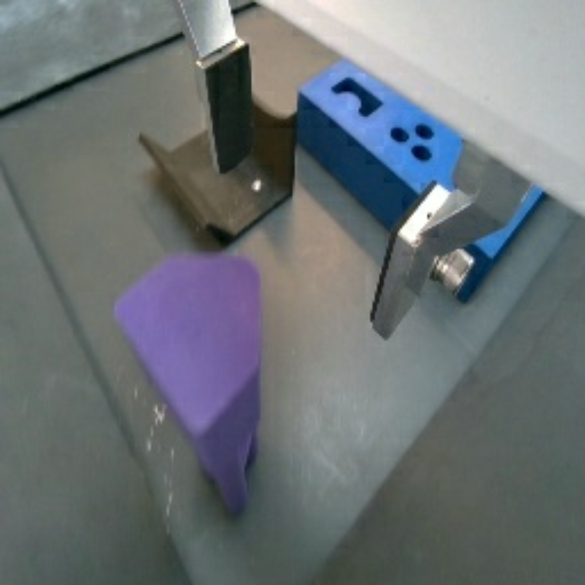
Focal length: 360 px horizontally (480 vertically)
camera-nearest of the point at (270, 119) and the point at (65, 563): the point at (65, 563)
spatial distance the point at (21, 78) to the point at (414, 437): 20.5 inches
real distance the point at (74, 513) to the point at (375, 241): 11.4 inches
camera range to the point at (375, 241): 13.8 inches
the point at (74, 513) range from camera: 7.7 inches
estimated depth of the point at (414, 437): 10.5 inches
the point at (218, 355) observed depth: 4.9 inches
depth at the point at (21, 78): 16.7 inches
